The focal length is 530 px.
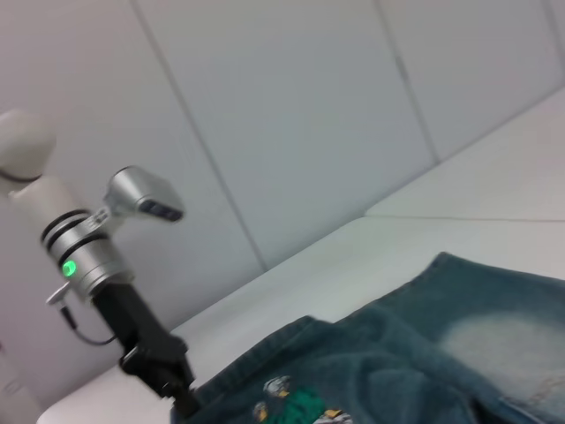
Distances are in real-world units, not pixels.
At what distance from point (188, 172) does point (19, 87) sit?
10.20 inches

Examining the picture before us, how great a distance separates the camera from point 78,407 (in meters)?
0.712

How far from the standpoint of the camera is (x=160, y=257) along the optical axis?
83.8 centimetres

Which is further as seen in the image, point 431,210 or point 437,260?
point 431,210

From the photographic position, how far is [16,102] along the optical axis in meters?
0.746

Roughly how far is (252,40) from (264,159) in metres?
0.191

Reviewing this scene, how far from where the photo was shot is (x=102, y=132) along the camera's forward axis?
792 millimetres

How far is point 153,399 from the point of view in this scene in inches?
24.73

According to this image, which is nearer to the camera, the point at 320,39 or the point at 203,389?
the point at 203,389

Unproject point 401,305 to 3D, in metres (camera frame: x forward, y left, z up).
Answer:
(0.552, -0.117, -0.095)

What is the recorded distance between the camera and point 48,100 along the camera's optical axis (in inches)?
30.00

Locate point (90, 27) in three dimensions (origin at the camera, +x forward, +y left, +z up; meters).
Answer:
(0.774, 0.282, 0.265)

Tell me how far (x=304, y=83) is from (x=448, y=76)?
293 mm

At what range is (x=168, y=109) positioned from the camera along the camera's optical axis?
824 millimetres

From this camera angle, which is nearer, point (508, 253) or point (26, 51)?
point (508, 253)

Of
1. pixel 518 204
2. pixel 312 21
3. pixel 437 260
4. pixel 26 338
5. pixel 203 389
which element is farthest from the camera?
pixel 312 21

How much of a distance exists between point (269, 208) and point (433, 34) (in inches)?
17.39

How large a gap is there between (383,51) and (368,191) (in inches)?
9.72

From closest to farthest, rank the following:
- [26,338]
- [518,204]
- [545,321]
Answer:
[545,321] < [518,204] < [26,338]

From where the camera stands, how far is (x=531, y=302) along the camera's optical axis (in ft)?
1.446

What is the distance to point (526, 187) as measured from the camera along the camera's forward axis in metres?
0.710

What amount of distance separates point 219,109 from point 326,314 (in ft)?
1.291

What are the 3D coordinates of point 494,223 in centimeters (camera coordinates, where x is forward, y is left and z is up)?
(65.2, -25.1, -1.2)
